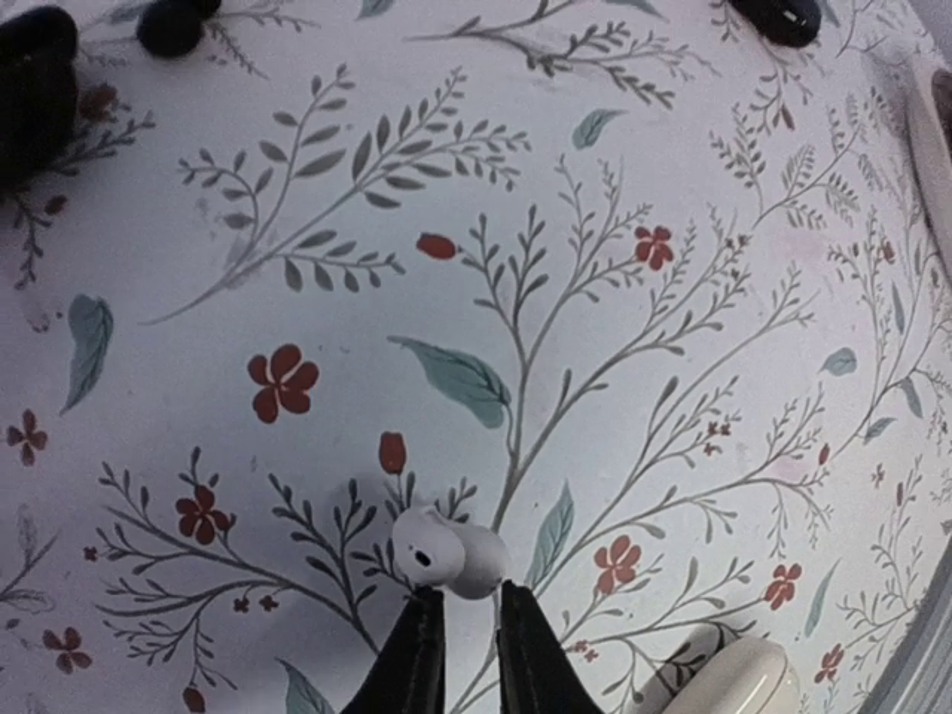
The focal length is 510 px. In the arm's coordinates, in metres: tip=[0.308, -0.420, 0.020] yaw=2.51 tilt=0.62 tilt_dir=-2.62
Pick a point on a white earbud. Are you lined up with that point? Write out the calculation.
White earbud: pixel (438, 551)
Where the gripper would land, going straight down: (473, 606)
Offset right in the image ≈ -0.007 m
Offset up in the image ≈ 0.012 m
Image right, in the arm's axes = (cos(yaw), sin(yaw)) = (cos(2.51), sin(2.51)) = (-0.807, 0.590)
Image up, in the arm's axes = (-sin(yaw), cos(yaw)) = (-0.590, -0.807)
Move = offset right × image right + offset up × image up = -0.007 × (-0.807, 0.590) + 0.012 × (-0.590, -0.807) = (-0.001, -0.014) m
Target = tip + move = (0.308, -0.420) + (-0.001, -0.014) = (0.307, -0.434) m
Distance to move = √((-0.001)² + (-0.014)²) = 0.014 m
Lined up (within 0.02 m)? 0.014 < 0.02, so yes
